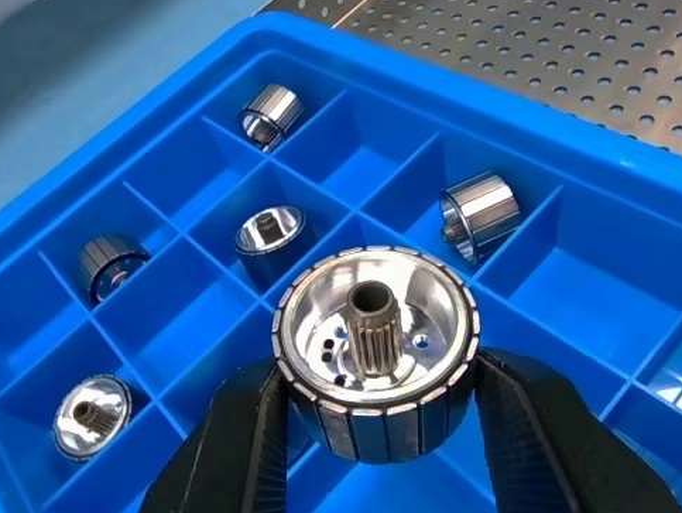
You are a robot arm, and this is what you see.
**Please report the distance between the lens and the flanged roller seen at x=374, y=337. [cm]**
about 9.6 cm

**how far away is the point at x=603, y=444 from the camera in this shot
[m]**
about 0.070 m

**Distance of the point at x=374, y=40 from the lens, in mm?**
about 360 mm

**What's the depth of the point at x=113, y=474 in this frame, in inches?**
about 7.7 in

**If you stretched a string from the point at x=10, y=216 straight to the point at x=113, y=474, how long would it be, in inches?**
about 5.0 in

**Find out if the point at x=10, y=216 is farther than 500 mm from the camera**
no

